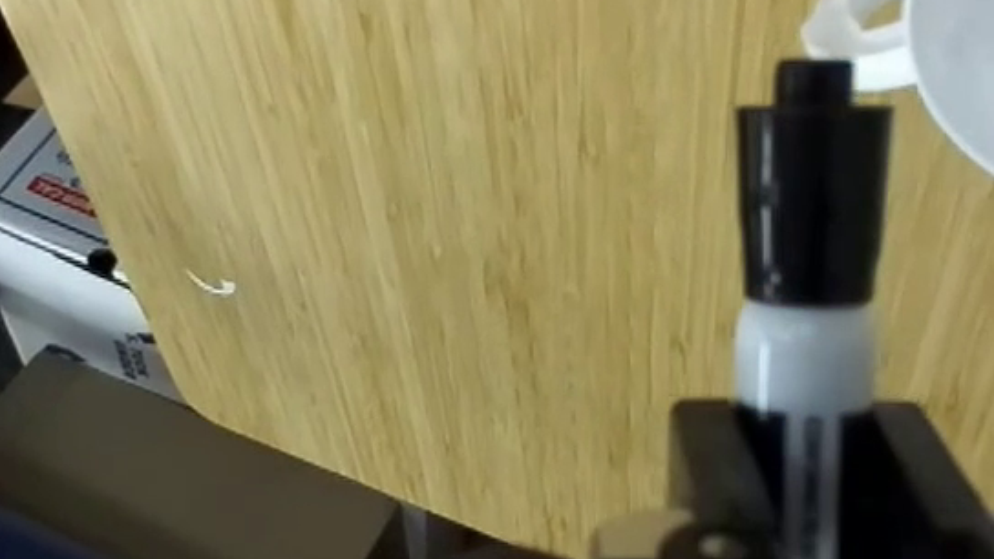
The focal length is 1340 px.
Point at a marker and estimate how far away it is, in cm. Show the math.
Position in the image: (814, 143)
Edge pixels: (734, 351), (871, 360)
Span in the image = sqrt((871 - 734)^2 + (360 - 351)^2) = 137 px
Actual span ≈ 1.6 cm
Distance = focal length * actual span / span in the image = 1340 * 1.6 / 137 = 15.6 cm
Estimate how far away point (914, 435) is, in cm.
15.6
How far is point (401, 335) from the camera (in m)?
0.52
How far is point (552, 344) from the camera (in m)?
0.48
